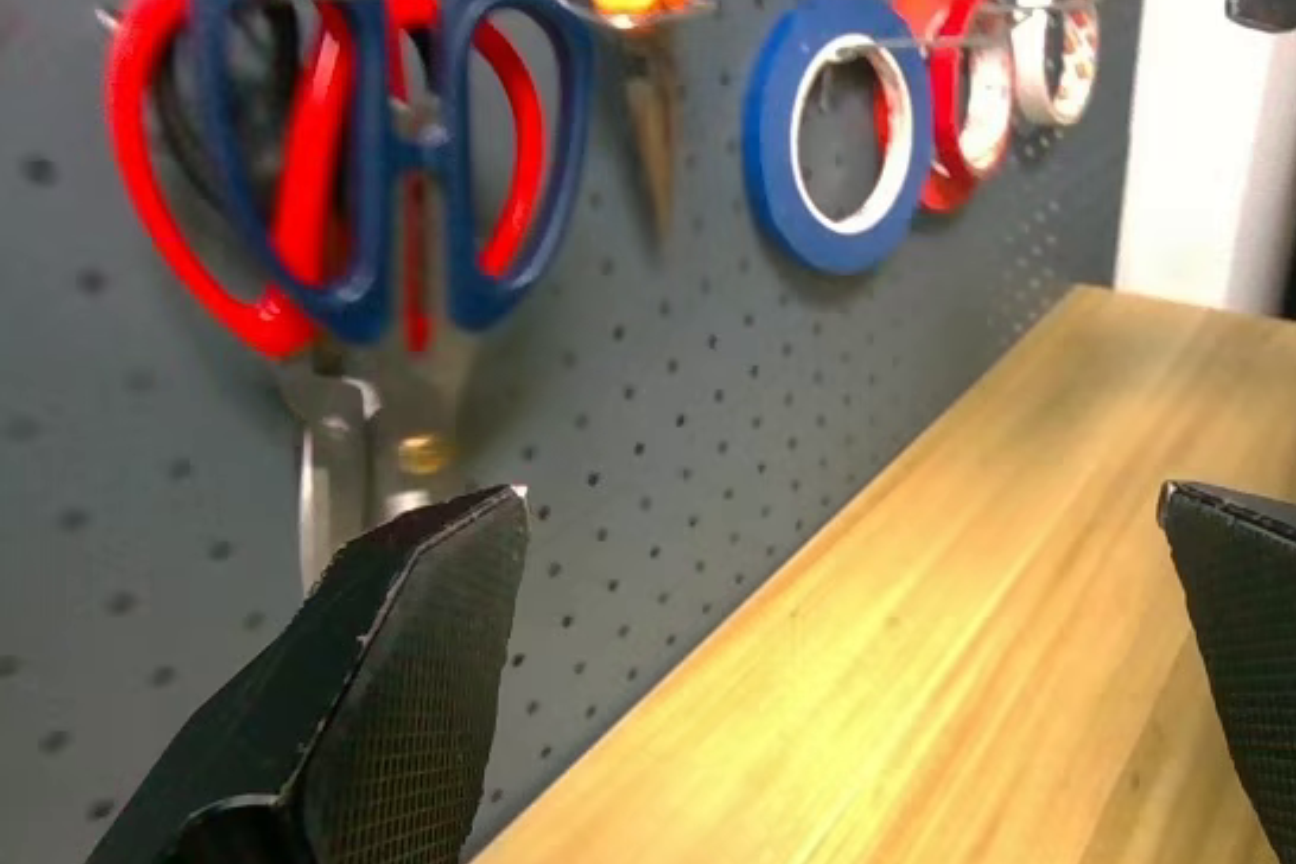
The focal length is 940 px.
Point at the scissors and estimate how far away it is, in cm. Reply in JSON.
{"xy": [371, 380], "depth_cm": 22.3}
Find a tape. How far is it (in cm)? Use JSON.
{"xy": [824, 24], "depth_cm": 35.8}
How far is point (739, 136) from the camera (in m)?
0.349
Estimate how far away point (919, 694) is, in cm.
36.9
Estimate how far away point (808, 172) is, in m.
0.383
